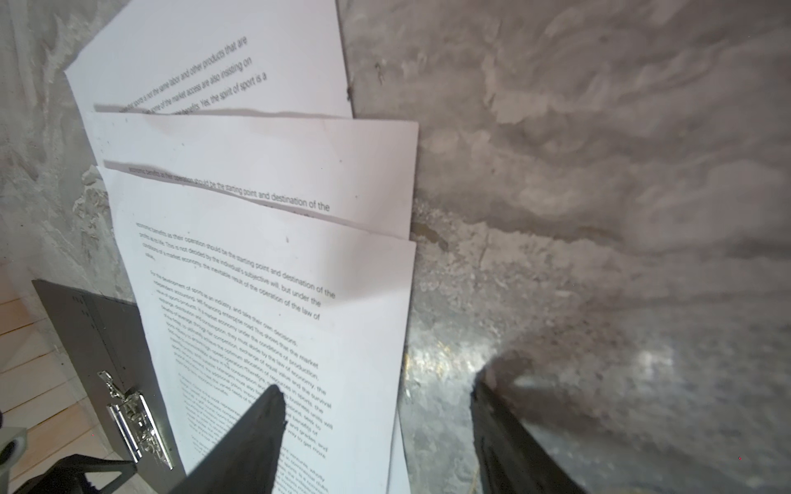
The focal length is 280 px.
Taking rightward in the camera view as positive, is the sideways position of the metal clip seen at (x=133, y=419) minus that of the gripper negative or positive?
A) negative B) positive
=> A)
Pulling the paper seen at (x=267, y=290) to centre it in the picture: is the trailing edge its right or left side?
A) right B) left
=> B)
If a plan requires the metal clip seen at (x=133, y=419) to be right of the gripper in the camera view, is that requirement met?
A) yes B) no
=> B)
